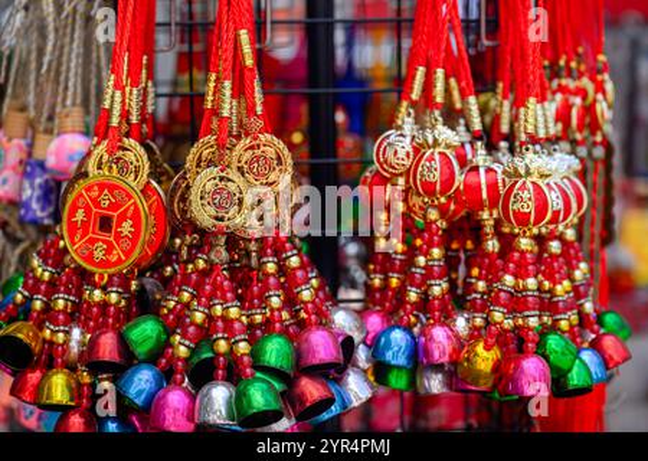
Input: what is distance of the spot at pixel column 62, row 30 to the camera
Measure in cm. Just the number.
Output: 77.1
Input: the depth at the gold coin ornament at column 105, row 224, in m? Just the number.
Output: 0.654
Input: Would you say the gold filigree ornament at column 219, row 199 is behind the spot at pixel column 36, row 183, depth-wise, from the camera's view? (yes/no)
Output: no
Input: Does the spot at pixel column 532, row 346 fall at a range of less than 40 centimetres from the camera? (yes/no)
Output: no
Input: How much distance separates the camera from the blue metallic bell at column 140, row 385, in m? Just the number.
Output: 0.655
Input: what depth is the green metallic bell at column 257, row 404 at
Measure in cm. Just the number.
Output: 63.0
